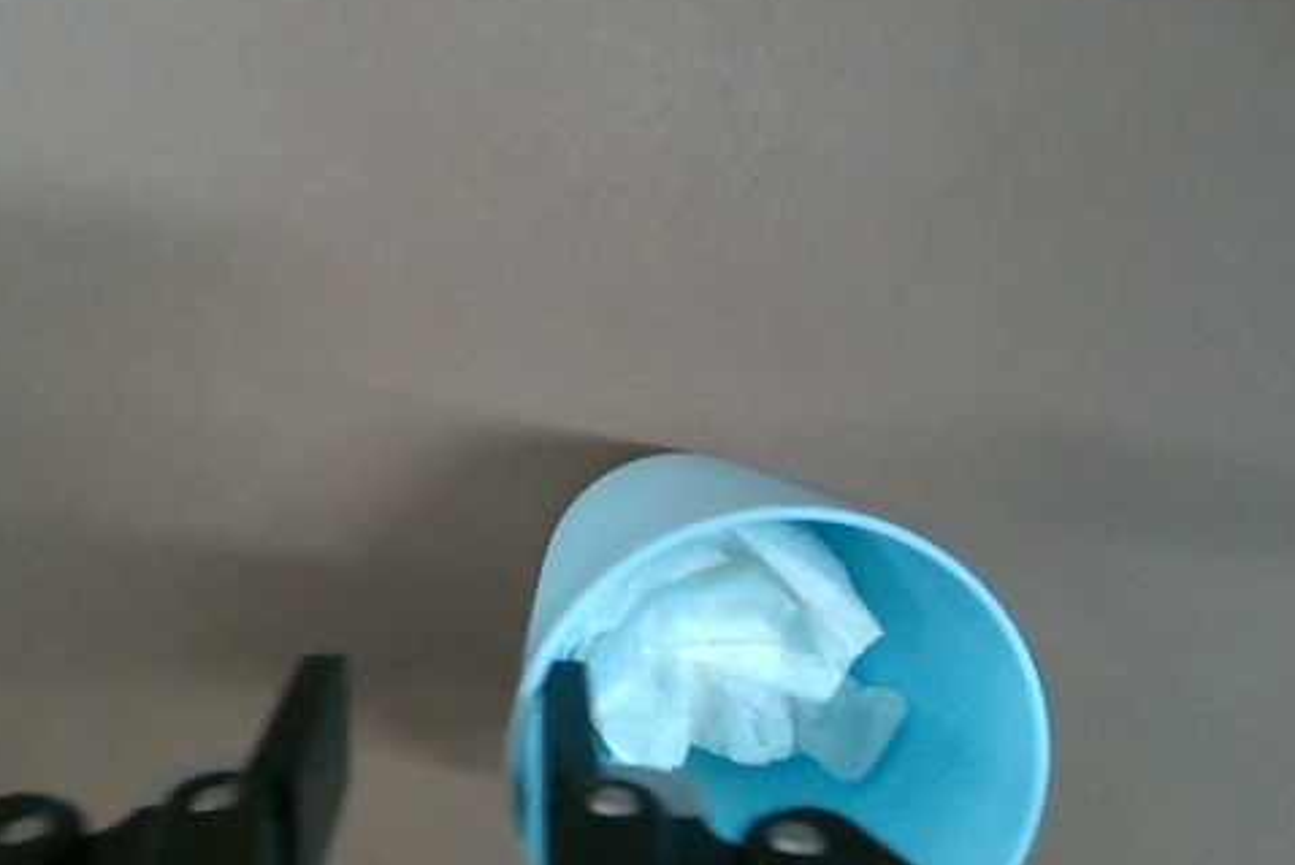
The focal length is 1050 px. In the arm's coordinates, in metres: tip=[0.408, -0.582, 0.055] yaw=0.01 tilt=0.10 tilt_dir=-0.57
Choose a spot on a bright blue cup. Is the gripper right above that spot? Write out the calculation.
Bright blue cup: at (952, 795)
Where the gripper would land: (433, 606)
Error right in the picture ≈ 0.084 m
Error up in the picture ≈ -0.012 m
Picture right, in the arm's axes = (cos(yaw), sin(yaw)) = (cos(0.01), sin(0.01)) = (1.000, 0.010)
Picture up, in the arm's axes = (-sin(yaw), cos(yaw)) = (-0.010, 1.000)
Move = error right · picture right + error up · picture up = 0.084 · (1.000, 0.010) + (-0.012) · (-0.010, 1.000) = (0.084, -0.011) m
New position = tip + move = (0.408, -0.582) + (0.084, -0.011) = (0.492, -0.593) m
Length of the move = √(0.084² + (-0.011)²) = 0.085 m
Lined up (within 0.02 m)? 0.085 ≥ 0.02, so no
